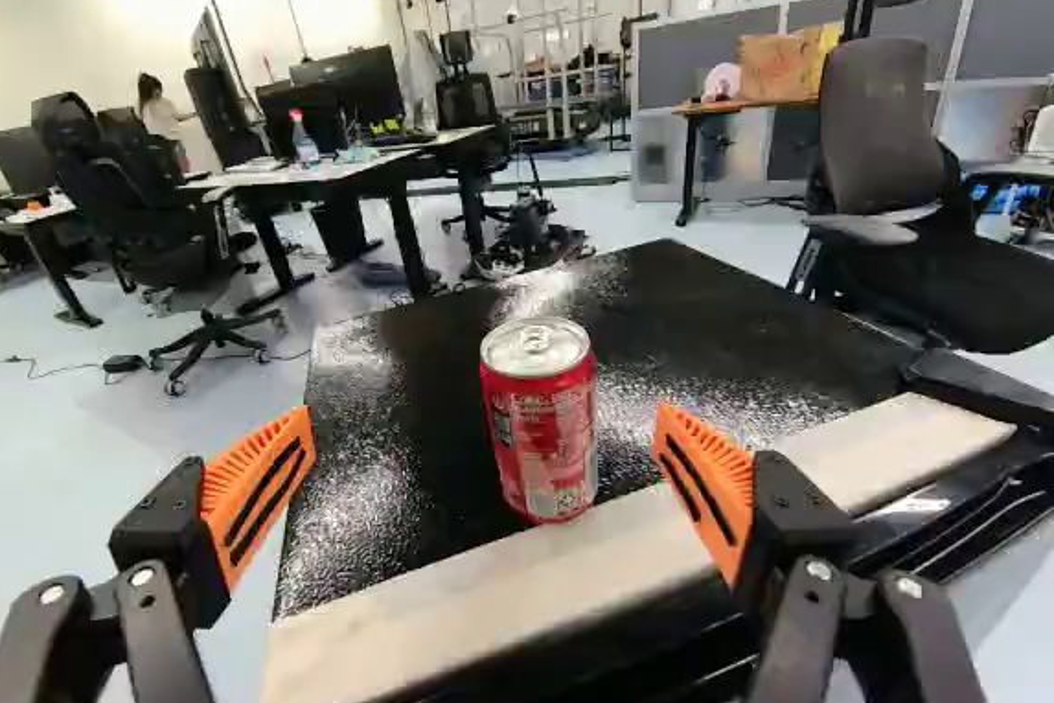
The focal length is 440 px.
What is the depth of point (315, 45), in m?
6.039
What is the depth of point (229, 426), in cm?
169.2
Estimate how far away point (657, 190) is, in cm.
337.4
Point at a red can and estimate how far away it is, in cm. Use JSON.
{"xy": [536, 359], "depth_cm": 20.7}
